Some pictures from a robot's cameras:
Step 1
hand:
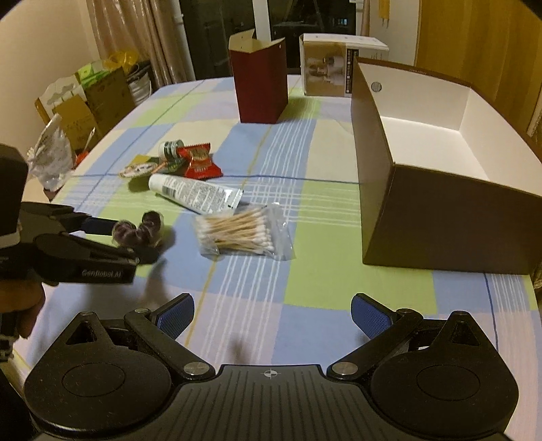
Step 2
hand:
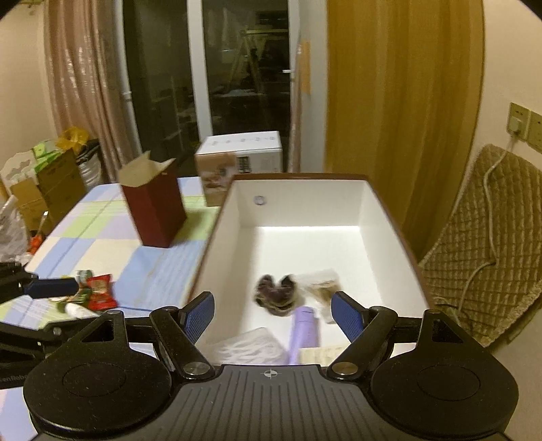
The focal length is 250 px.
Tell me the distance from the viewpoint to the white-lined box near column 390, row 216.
33.8 cm

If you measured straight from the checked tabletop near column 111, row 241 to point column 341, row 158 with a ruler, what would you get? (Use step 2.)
62.5 cm

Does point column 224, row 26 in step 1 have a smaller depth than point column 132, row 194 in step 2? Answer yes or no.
No

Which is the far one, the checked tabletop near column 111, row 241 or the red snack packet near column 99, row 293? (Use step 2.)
The checked tabletop

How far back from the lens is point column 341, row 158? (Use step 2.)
66.5 cm

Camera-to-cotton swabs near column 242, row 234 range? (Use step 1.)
25.5 cm

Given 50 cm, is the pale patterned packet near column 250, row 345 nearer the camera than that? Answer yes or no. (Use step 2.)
Yes

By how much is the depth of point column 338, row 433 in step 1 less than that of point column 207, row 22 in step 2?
114.9 cm

